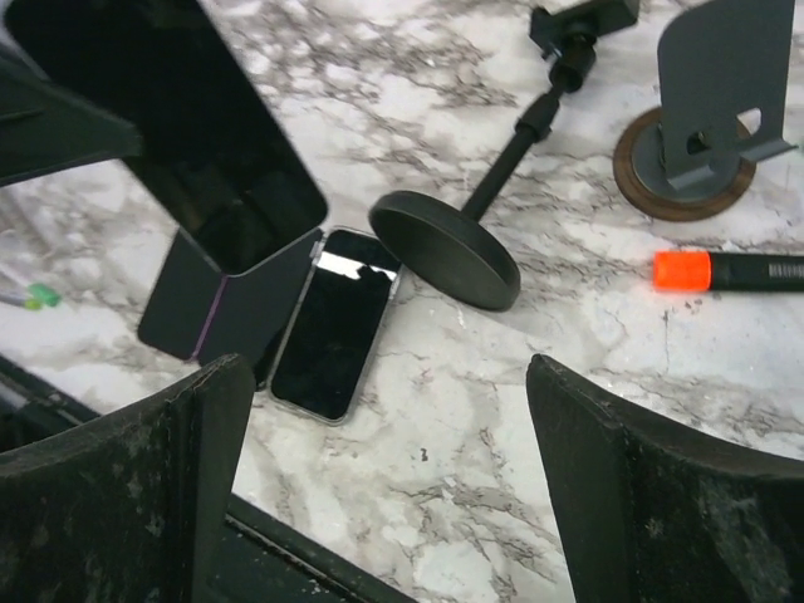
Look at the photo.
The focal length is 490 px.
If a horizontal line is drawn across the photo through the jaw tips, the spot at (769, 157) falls above it.
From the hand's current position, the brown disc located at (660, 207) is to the right.
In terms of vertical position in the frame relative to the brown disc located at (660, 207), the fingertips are further down.
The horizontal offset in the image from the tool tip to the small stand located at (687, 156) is 17.8 cm right.
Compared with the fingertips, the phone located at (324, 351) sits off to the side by 5.7 cm left.
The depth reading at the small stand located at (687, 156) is 29.7 cm.
